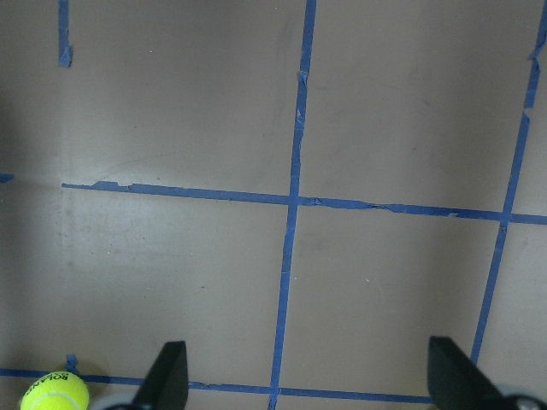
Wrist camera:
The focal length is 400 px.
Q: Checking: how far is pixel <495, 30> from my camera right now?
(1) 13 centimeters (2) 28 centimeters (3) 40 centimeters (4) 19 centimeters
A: (3)
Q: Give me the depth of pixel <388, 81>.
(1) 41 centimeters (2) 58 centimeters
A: (1)
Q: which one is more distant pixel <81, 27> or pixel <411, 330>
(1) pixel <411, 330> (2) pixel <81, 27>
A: (1)
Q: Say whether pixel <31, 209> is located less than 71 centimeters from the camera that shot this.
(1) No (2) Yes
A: (2)
